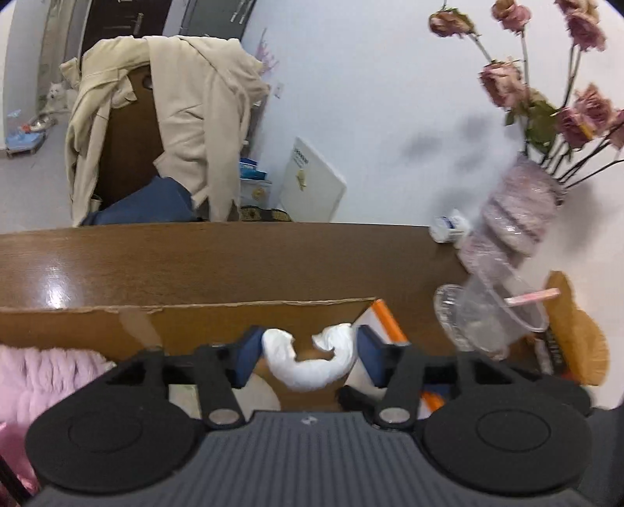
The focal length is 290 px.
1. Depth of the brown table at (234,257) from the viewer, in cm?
30.9 centimeters.
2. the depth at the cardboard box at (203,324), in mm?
171 millimeters.
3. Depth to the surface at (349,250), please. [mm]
394 millimeters.
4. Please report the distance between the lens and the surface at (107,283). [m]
0.222 meters.
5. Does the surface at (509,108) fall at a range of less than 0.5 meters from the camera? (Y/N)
Y.
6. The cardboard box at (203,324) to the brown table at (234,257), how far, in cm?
14.5 centimeters.
